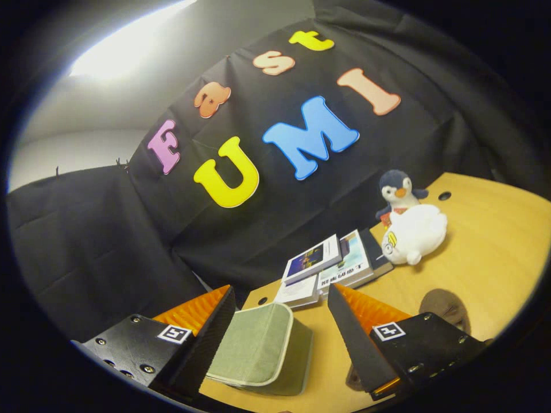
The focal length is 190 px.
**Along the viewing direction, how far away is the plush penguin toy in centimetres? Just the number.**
46.4

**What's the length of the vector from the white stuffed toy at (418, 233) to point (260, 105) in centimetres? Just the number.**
85.3

